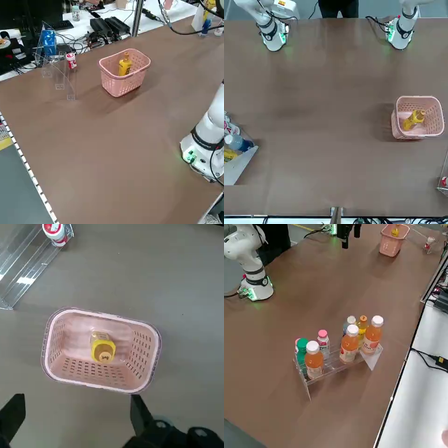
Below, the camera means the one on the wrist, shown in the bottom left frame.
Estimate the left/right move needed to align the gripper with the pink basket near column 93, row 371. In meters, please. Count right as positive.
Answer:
+0.015
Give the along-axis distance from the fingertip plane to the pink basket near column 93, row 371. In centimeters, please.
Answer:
36.9
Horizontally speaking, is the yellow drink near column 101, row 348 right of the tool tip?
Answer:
Yes.
